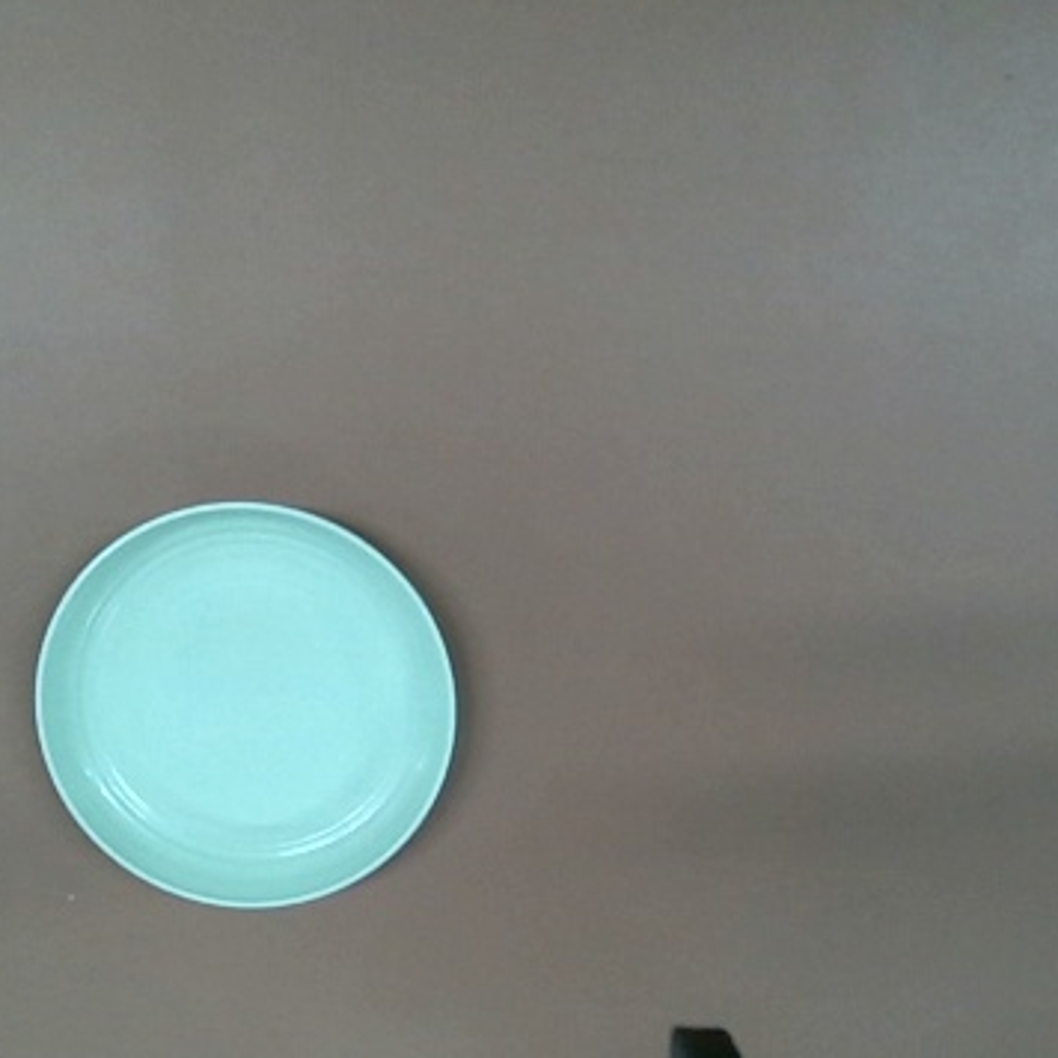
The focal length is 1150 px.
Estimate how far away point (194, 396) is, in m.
0.54
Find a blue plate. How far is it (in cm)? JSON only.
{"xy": [242, 687], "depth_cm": 56.2}
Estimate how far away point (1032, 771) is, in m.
0.57
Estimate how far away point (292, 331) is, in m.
0.53
